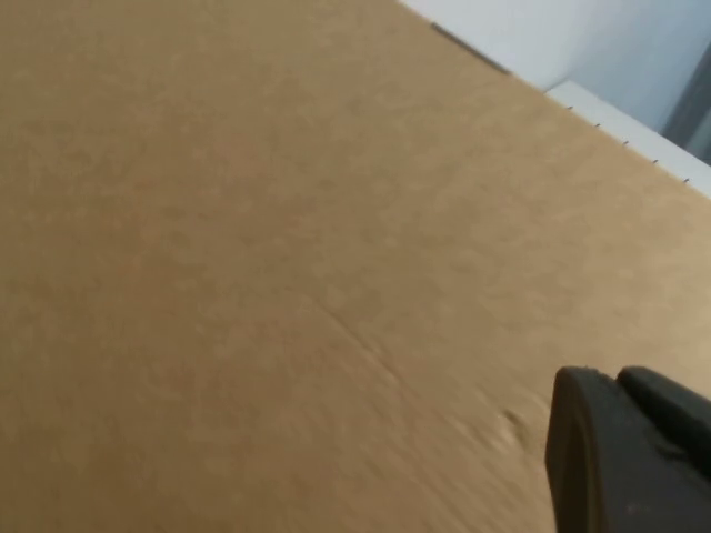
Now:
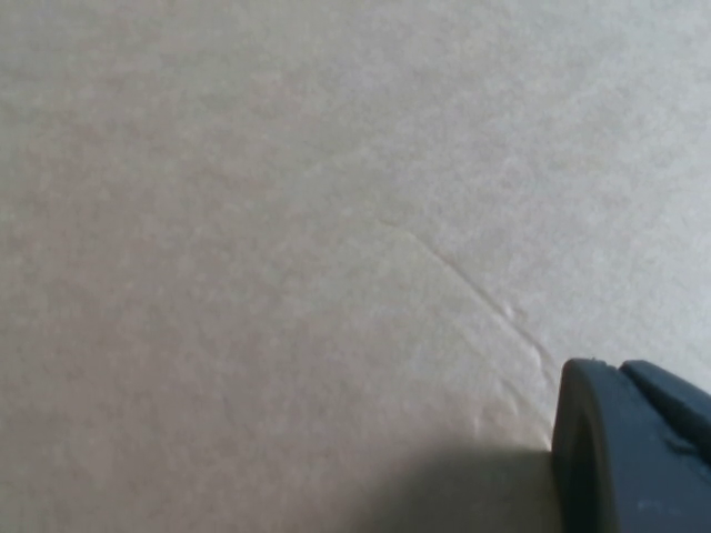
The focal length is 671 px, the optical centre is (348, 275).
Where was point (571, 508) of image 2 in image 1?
on the gripper
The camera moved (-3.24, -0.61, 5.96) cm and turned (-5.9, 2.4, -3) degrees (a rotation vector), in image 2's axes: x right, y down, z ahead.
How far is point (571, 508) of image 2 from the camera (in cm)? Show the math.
Same point in image 1: it moves with the camera, so can't triangulate
Depth: about 10.4 cm
